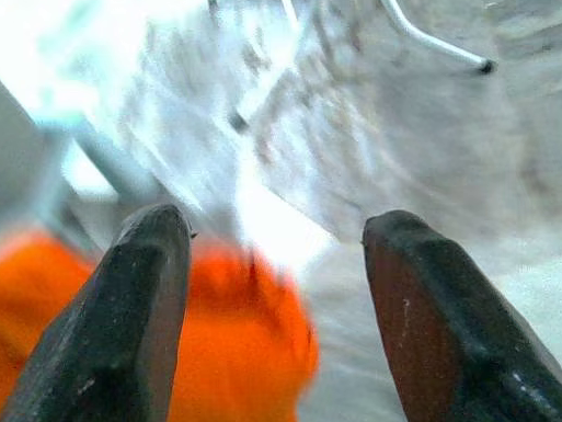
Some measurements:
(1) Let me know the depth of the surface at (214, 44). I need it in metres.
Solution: 1.205 metres.
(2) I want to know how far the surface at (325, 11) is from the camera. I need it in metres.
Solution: 1.225 metres.
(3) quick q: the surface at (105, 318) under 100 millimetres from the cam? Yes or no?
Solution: Yes.
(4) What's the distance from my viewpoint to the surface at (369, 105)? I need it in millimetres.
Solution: 1064 millimetres.
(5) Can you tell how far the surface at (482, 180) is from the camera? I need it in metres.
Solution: 0.944 metres.
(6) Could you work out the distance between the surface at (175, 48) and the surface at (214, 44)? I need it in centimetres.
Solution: 10.5 centimetres.
